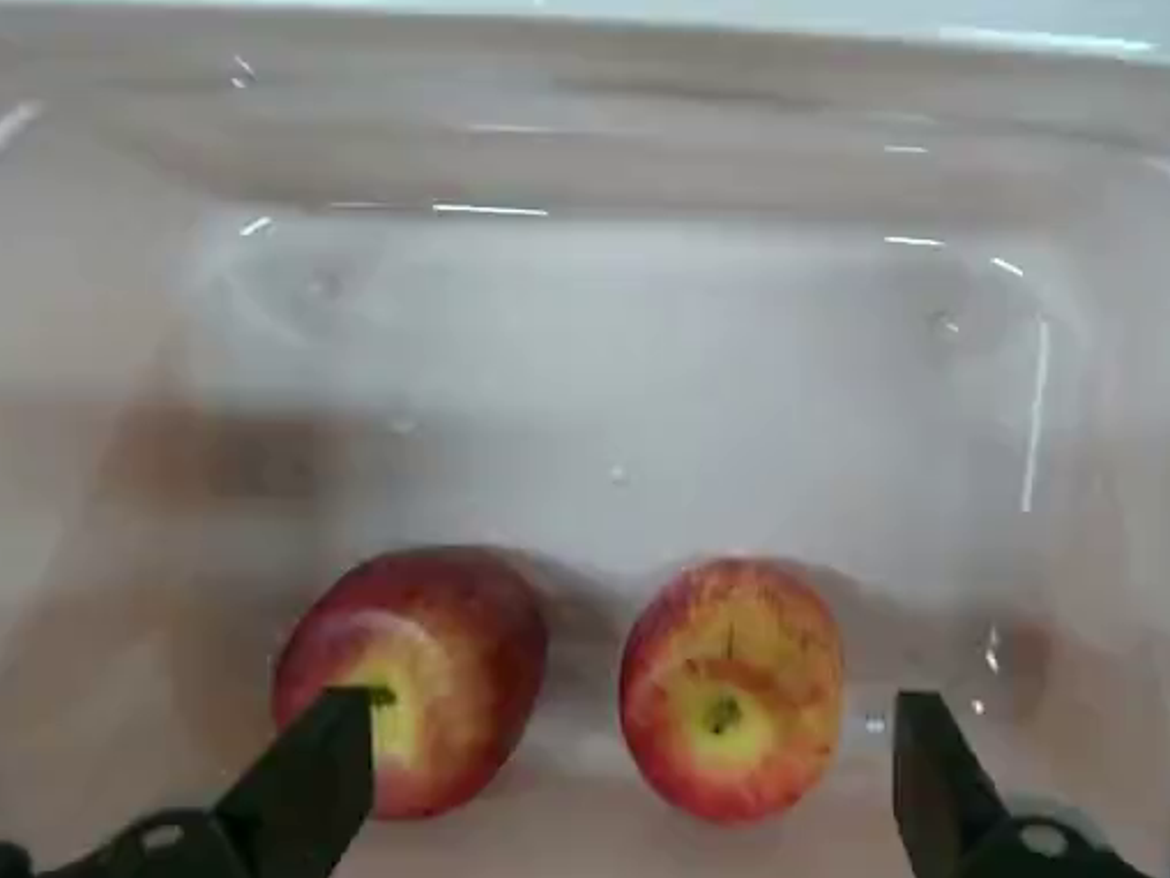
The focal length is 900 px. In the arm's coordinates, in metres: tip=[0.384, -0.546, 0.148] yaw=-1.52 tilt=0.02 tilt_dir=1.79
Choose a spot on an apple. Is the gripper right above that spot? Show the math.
Apple: pixel (438, 630)
Going straight down, the gripper lands at: (678, 507)
Gap right in the image ~ -0.063 m
Gap up in the image ~ -0.021 m
Image right, in the arm's axes = (cos(yaw), sin(yaw)) = (cos(-1.52), sin(-1.52)) = (0.051, -0.999)
Image up, in the arm's axes = (-sin(yaw), cos(yaw)) = (0.999, 0.051)
Move = gap right * image right + gap up * image up = -0.063 * (0.051, -0.999) + (-0.021) * (0.999, 0.051) = (-0.024, 0.062) m
New position = tip + move = (0.384, -0.546) + (-0.024, 0.062) = (0.360, -0.484) m
Length of the move = sqrt((-0.024)**2 + 0.062**2) = 0.066 m
Lined up (within 0.02 m)? 0.066 >= 0.02, so no
